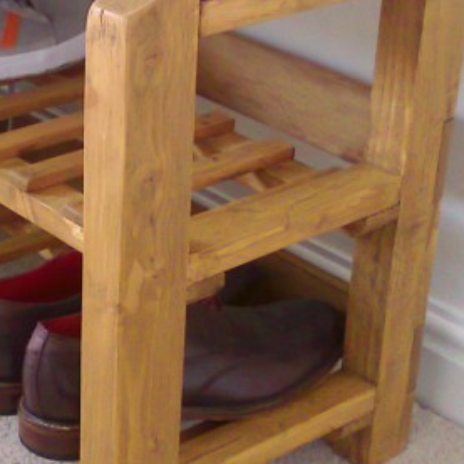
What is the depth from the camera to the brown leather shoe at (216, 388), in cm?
128.8
